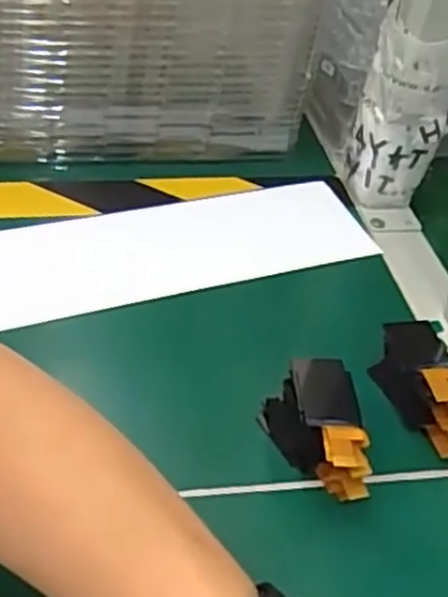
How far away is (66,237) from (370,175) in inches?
8.77

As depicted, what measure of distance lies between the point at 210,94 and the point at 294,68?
0.208 ft

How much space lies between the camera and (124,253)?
1.691 feet

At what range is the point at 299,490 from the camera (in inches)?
15.28

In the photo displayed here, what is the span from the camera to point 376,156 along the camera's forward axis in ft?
1.70

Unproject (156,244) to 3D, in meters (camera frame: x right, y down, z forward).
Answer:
(-0.049, -0.039, 0.525)

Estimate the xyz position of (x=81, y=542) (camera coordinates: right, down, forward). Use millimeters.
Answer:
(-48, 80, 252)

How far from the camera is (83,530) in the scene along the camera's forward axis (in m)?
0.25

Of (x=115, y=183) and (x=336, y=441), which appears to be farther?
(x=115, y=183)

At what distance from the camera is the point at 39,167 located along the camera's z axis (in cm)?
53.1

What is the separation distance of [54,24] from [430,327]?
0.981ft

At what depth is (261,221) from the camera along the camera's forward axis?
21.55 inches

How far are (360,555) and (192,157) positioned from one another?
305mm

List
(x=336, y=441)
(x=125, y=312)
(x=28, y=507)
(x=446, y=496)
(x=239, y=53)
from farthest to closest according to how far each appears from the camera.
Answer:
(x=239, y=53), (x=125, y=312), (x=446, y=496), (x=336, y=441), (x=28, y=507)

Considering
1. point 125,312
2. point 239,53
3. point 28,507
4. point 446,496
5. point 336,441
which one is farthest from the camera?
point 239,53

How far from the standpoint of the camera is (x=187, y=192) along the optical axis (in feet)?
1.79

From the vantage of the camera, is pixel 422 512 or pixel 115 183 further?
pixel 115 183

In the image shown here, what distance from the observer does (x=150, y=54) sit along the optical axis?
0.49m

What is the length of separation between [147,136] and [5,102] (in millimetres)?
109

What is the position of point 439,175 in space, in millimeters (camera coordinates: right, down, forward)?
(178, -104, 616)

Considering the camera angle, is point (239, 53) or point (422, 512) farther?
point (239, 53)

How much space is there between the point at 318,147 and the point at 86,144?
193 millimetres

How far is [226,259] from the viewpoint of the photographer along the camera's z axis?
0.55m
